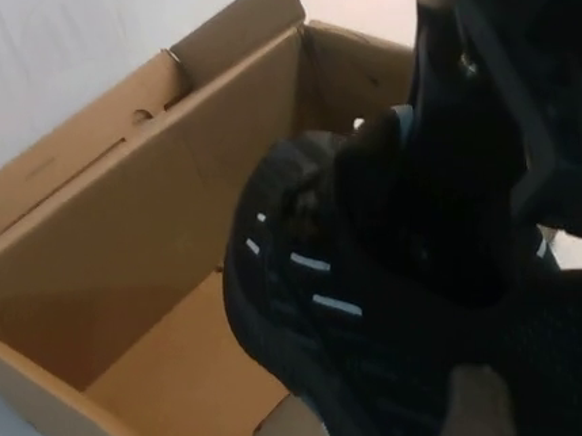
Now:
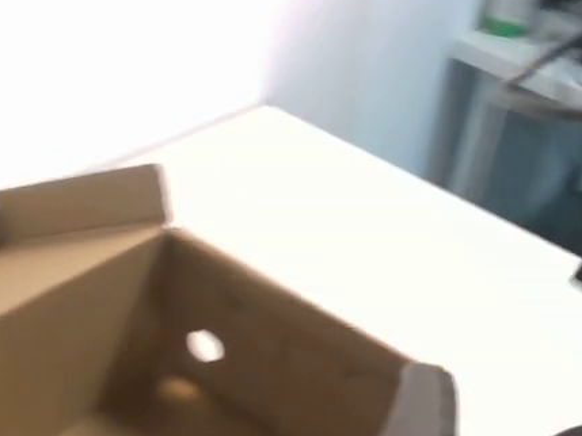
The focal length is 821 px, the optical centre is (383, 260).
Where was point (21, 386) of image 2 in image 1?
[217, 185]
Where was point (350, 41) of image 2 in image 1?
out of view
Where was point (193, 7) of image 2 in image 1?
out of view
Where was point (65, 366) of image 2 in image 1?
[250, 165]
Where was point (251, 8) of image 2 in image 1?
out of view
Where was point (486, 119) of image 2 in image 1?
out of view
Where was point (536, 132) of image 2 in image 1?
out of view
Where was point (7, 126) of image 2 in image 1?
out of view
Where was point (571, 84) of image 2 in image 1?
out of view
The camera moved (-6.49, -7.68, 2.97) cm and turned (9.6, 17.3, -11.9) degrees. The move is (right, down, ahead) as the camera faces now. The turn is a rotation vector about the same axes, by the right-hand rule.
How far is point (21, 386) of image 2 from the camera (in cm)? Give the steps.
Match in image 1: (217, 185)
Lens distortion: small
With the camera's turn undone = (217, 185) rotated by (-9.6, -17.3, 11.9) degrees = (-57, 258)
Parallax in y = 258 - 386 = -128 px
Pixels from centre = 258 - 260 = -2 px
Depth = (focal length * move down - pixels from centre * move ahead) / parallax = (821 * (-7.68) - (-2) * 2.97) / (-128) = (-6305.28 - (-5.94)) / (-128) = -6299.34 / (-128) = 49.2 cm
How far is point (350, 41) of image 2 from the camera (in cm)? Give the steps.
Match in image 1: out of view, so can't triangulate
Depth by eye ~ 112.0 cm
